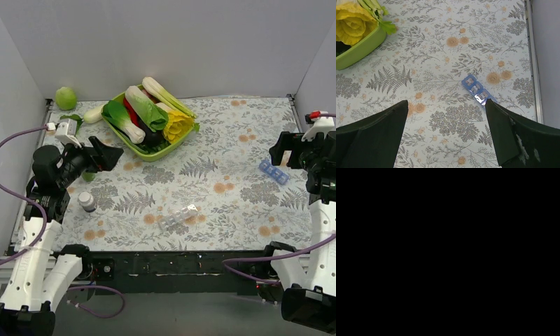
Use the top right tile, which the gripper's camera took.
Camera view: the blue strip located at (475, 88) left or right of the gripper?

right

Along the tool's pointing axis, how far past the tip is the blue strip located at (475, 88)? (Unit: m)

0.164 m

